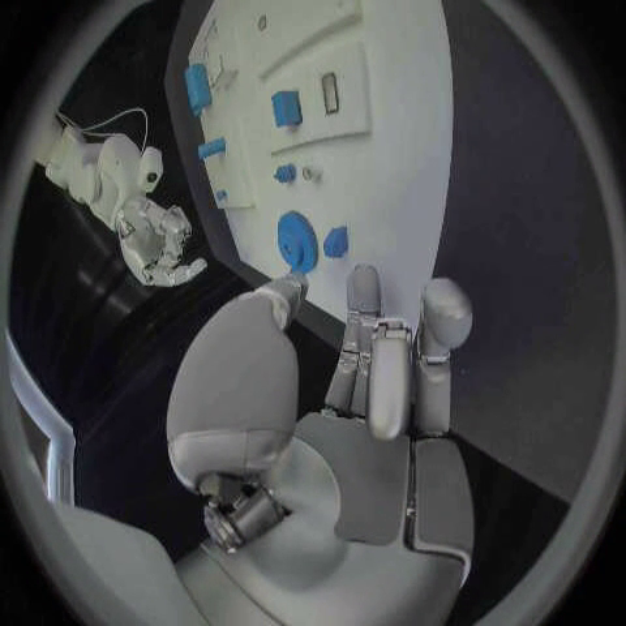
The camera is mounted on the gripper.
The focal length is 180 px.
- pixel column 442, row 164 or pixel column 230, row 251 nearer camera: Pixel column 442, row 164.
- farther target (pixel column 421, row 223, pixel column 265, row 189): Pixel column 265, row 189.
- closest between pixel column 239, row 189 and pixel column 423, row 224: Pixel column 423, row 224.
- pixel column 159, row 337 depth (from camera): 80 centimeters.
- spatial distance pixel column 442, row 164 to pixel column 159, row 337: 126 centimeters.
